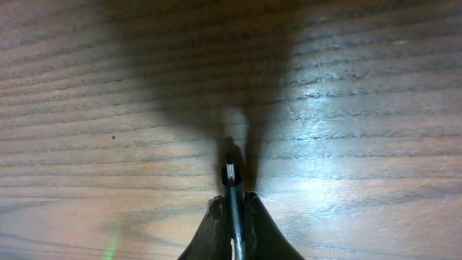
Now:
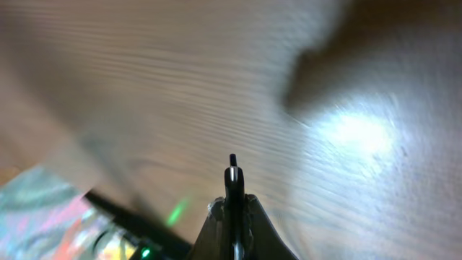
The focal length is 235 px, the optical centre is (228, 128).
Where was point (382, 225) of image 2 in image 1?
[329, 162]
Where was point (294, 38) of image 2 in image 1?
out of view
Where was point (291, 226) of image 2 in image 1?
hidden
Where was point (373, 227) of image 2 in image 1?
[318, 170]
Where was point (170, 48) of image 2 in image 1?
out of view
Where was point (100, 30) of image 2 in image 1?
out of view
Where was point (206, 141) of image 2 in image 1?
[32, 137]
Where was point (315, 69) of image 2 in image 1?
out of view
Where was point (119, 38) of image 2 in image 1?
out of view
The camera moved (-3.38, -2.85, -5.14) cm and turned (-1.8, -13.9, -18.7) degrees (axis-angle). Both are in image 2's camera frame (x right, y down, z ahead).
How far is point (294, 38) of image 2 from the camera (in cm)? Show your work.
In image 1: out of view, so can't triangulate
Estimated depth ≈ 8.4 cm
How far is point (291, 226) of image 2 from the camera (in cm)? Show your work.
In image 1: hidden, so can't triangulate
Estimated depth ≈ 16.8 cm
